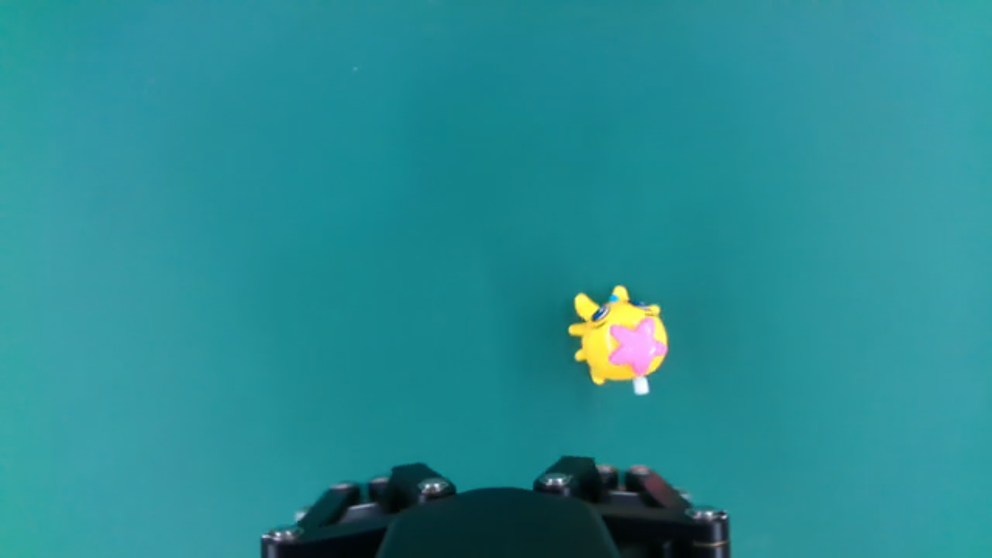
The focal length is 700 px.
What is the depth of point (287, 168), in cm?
42.8
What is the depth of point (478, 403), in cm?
43.0
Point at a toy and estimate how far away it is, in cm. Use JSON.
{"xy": [622, 332], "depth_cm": 40.4}
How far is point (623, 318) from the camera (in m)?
0.409
